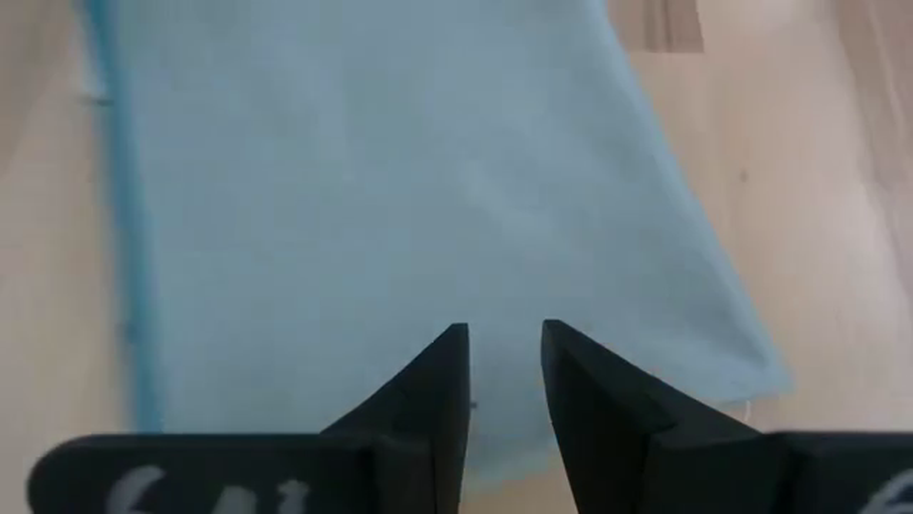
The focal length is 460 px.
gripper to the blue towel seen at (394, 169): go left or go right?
left
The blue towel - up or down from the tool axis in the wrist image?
up
